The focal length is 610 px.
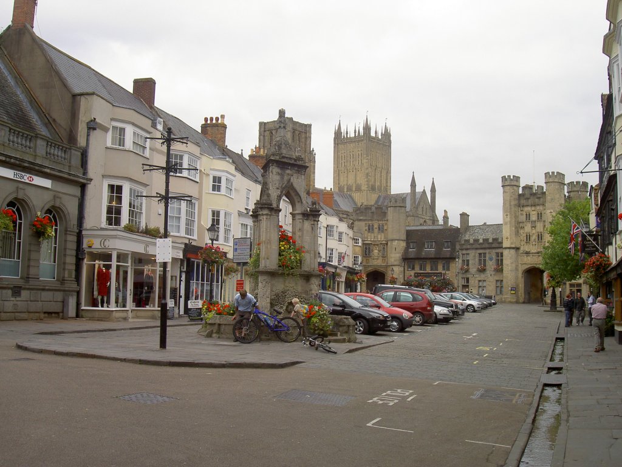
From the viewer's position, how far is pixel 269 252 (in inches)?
725

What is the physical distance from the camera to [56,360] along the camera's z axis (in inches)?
466

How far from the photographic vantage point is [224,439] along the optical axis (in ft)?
21.6

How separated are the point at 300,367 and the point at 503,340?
1247 centimetres

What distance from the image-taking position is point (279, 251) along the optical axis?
18750mm

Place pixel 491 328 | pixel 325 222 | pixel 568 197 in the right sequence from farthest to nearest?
1. pixel 568 197
2. pixel 325 222
3. pixel 491 328

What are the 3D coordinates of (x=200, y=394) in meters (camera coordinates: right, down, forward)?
(-1.66, 2.42, 9.06)

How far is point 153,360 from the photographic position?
12.3m

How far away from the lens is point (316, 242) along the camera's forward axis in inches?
784

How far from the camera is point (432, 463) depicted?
621 cm

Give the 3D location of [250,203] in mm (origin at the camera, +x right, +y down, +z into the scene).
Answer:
(-4201, -2090, 42062)

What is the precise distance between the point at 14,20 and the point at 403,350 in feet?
72.5

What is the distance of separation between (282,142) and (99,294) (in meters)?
11.3

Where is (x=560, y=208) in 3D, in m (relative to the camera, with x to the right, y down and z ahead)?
(32.73, -3.31, 79.44)

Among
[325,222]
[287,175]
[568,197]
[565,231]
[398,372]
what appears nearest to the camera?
[398,372]

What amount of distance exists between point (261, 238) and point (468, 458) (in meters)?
12.7

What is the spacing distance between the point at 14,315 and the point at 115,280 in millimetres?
5660

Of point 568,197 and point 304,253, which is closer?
point 304,253

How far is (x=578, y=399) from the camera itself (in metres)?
10.2

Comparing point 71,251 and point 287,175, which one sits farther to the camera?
point 71,251

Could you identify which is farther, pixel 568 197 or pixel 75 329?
pixel 568 197

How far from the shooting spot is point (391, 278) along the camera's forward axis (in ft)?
237

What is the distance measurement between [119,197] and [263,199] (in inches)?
411
